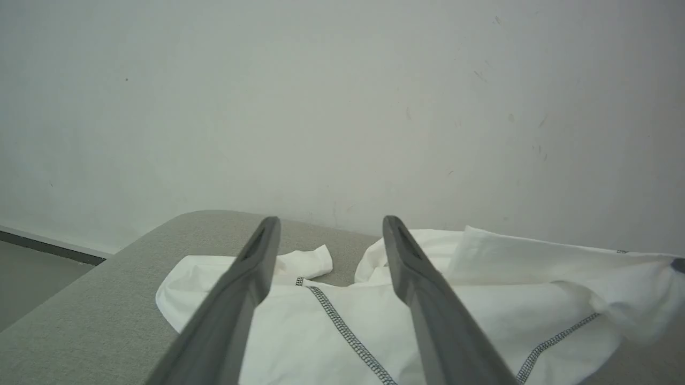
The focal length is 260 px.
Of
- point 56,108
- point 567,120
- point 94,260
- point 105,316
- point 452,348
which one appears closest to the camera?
point 452,348

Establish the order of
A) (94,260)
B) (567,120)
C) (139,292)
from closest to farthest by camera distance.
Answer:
(139,292) < (567,120) < (94,260)

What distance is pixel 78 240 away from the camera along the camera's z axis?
30.30 inches

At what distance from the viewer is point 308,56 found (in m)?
0.525

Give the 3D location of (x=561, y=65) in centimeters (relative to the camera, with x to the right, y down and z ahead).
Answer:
(40.7, -22.4, 47.4)

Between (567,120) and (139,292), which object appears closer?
(139,292)

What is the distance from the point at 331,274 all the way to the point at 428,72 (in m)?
0.413

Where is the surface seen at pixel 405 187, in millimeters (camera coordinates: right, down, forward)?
(142, 5, 591)

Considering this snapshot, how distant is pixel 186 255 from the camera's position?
1.094 feet

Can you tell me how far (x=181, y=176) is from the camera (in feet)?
2.126

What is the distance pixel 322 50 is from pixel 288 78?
90mm

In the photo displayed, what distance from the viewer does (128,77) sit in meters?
0.578

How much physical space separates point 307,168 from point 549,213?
54.5 centimetres

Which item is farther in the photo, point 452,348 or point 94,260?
point 94,260

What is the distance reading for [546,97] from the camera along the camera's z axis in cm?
49.5

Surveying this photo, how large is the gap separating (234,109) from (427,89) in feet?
1.345

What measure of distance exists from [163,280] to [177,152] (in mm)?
411

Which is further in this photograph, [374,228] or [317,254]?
[374,228]

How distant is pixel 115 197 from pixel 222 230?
48.6 cm

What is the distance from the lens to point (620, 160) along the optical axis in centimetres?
51.3

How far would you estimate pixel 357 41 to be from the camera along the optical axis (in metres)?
0.506

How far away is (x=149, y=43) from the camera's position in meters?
0.549

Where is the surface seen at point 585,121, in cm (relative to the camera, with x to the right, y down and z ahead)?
(47.6, -12.7, 50.0)
